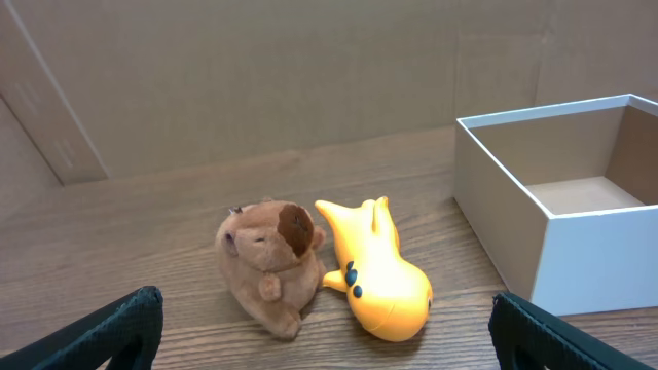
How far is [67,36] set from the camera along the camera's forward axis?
51.1 centimetres

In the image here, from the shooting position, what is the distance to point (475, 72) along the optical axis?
1.839ft

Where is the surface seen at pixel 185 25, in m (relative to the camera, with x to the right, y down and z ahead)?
(-0.221, -0.245, 0.504)

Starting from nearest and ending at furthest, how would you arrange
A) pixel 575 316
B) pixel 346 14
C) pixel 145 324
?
1. pixel 145 324
2. pixel 575 316
3. pixel 346 14

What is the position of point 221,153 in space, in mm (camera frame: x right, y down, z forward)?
(-202, -60, 617)

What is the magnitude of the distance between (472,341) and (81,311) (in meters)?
0.379

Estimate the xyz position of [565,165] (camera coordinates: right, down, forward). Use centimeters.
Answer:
(27.6, -2.4, 38.8)

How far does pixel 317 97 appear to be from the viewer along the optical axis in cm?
57.0

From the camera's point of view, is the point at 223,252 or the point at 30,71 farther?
the point at 30,71

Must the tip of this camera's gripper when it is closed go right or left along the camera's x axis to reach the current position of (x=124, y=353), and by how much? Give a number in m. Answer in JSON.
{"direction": "left", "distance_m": 0.050}

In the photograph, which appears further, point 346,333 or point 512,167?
point 512,167

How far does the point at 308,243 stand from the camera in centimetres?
26.8

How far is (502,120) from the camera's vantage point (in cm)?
36.2

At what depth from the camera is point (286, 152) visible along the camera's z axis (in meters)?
0.615

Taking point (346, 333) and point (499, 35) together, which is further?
point (499, 35)

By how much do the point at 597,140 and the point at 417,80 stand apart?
0.903 feet

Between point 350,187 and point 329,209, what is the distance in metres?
0.149

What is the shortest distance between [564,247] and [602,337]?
0.269ft

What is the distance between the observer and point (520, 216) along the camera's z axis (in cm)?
24.3

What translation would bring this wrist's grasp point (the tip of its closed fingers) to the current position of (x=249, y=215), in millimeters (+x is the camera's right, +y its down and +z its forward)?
(-63, -11, 169)

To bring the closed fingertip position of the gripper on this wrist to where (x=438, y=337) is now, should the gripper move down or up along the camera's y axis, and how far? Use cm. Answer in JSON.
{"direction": "down", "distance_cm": 8.4}

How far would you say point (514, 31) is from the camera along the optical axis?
53.0 cm

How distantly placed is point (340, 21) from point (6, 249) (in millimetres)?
592

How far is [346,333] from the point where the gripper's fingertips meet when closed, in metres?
0.201

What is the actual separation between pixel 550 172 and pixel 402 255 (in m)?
0.212

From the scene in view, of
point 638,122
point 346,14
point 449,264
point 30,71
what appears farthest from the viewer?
point 30,71

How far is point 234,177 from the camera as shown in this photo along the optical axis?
1.835 feet
